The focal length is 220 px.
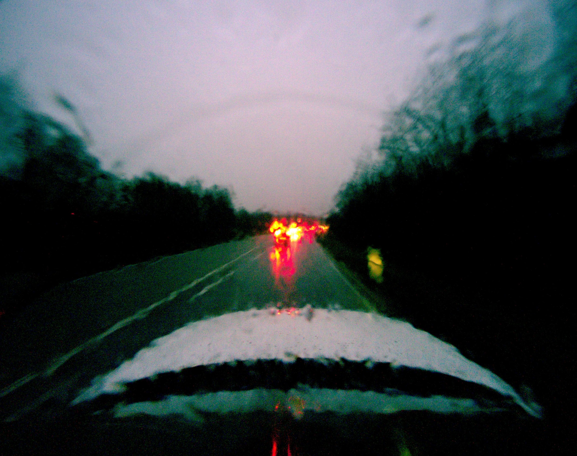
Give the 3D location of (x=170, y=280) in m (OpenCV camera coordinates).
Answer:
(-3.64, 1.59, 6.44)

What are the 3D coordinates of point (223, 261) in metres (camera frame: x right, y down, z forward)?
(-3.16, 1.58, 9.88)

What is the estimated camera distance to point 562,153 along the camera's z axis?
490 inches

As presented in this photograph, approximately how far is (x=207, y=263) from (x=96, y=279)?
377cm

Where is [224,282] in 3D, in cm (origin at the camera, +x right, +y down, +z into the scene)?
(-193, 157, 615)

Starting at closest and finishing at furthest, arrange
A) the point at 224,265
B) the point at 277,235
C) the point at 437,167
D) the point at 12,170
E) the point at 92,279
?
1. the point at 92,279
2. the point at 224,265
3. the point at 437,167
4. the point at 12,170
5. the point at 277,235

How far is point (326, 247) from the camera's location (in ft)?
54.7

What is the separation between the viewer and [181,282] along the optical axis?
622cm

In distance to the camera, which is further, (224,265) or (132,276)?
(224,265)

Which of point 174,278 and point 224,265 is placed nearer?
point 174,278

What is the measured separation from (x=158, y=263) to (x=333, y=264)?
7.67 m

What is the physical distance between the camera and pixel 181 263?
9543 millimetres

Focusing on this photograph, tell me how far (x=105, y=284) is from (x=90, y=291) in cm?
69

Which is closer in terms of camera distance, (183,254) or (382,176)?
(183,254)

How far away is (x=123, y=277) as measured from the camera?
6.79 metres

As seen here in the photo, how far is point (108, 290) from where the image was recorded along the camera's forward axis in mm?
5393

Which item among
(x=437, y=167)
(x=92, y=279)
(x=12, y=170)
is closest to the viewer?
(x=92, y=279)

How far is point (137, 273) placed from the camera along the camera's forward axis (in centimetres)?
752

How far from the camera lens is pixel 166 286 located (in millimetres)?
5762

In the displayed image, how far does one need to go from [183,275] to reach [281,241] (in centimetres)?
1414

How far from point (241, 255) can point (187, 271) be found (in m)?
4.41

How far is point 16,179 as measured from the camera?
42.1 ft

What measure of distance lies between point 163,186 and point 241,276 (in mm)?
20258
